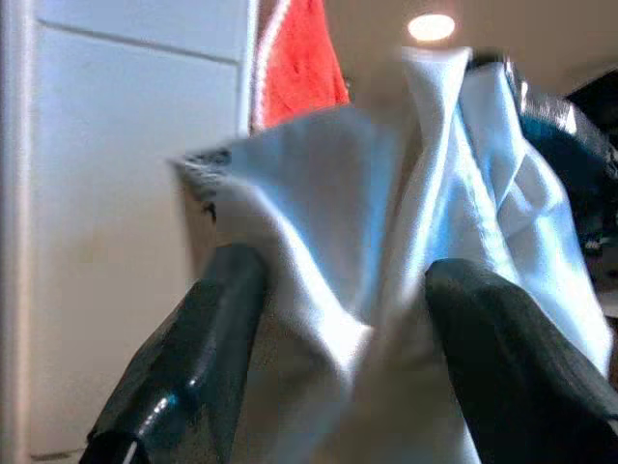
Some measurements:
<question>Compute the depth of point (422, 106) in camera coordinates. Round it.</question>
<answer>It's 11 cm away.</answer>
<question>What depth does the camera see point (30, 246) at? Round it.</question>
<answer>Depth: 25 cm.</answer>
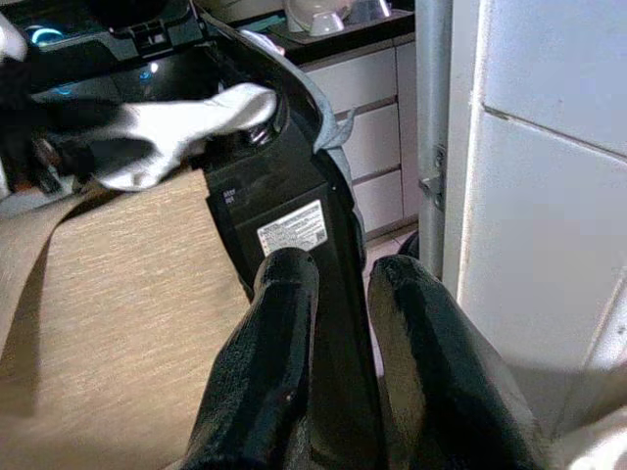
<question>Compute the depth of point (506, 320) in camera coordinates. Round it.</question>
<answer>It's 32 cm away.</answer>
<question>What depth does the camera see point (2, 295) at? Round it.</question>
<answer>Depth: 27 cm.</answer>
